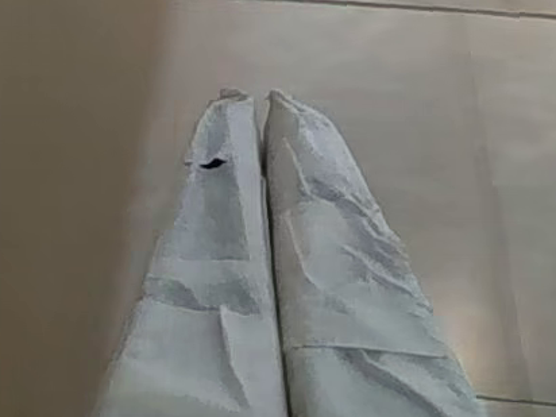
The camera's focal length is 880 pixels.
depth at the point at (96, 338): 76.2 cm
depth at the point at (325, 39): 120.1 cm
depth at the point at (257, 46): 117.6 cm
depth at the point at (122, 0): 76.6 cm
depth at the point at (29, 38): 46.0 cm
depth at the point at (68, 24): 55.1 cm
